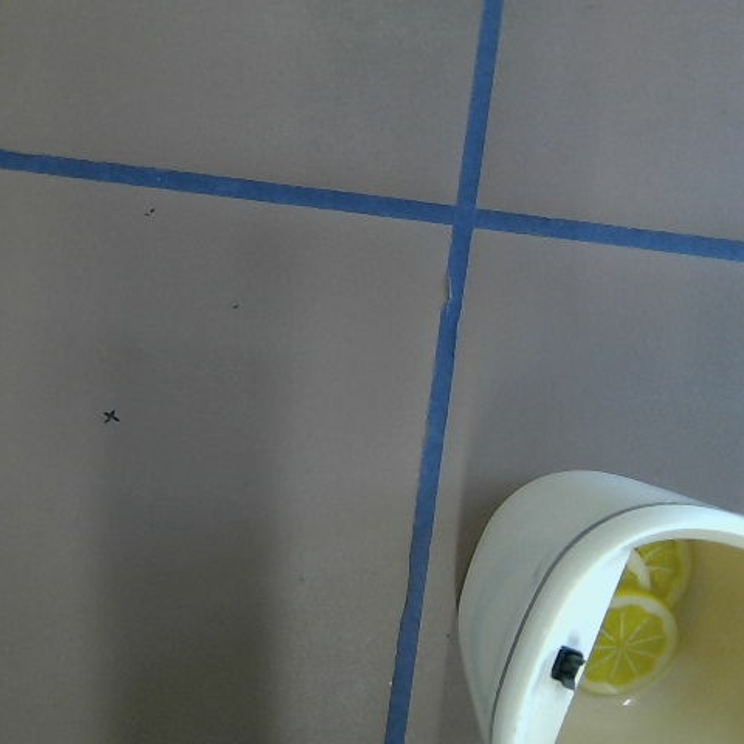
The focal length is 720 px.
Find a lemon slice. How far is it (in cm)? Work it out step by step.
Location: (633, 650)
Endpoints: (616, 694), (653, 597)
Apparent size = sqrt((653 - 616)**2 + (694 - 597)**2) = 104 px
Physical size ~ 5.3 cm
Distance from the camera = focal length * physical size / apparent size = 720 * 5.3 / 104 = 36.7 cm
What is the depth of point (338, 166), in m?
0.367
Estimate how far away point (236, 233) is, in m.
0.368
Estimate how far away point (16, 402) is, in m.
0.370
